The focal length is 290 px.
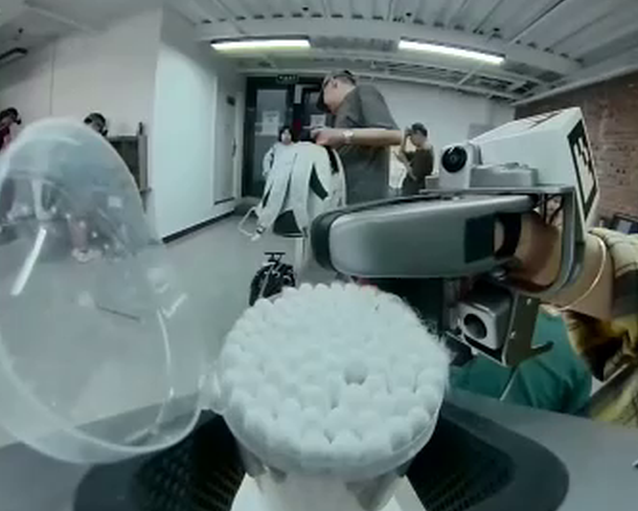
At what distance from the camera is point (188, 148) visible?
11.515 feet

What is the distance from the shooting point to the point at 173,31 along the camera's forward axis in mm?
2633

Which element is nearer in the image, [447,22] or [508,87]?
[447,22]

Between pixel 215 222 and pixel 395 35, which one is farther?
pixel 215 222

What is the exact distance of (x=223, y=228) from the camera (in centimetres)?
425.2

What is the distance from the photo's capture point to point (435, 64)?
3518 millimetres

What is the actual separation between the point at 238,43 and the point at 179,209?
2.156m

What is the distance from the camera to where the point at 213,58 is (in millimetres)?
3597

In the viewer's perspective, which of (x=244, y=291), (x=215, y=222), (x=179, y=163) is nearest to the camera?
(x=244, y=291)

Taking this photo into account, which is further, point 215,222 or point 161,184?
point 215,222

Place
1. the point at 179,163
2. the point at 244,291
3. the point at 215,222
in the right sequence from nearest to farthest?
the point at 244,291 → the point at 179,163 → the point at 215,222

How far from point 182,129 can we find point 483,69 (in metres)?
4.209

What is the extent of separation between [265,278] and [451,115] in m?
4.484

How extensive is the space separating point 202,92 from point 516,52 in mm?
4113

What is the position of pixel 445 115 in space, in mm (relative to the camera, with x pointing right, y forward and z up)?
(2180, 4462, 2411)

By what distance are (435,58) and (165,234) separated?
4.308 metres

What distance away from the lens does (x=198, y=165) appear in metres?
3.836

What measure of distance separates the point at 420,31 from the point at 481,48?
0.767 meters

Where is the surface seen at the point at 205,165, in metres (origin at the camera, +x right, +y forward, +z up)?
(-1.681, 4.036, 1.339)

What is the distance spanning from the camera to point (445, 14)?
7.920 ft

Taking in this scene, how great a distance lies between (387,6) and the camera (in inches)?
96.82

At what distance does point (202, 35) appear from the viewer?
119.64 inches

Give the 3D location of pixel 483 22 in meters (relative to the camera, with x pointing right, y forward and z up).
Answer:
(1.794, 2.367, 2.541)
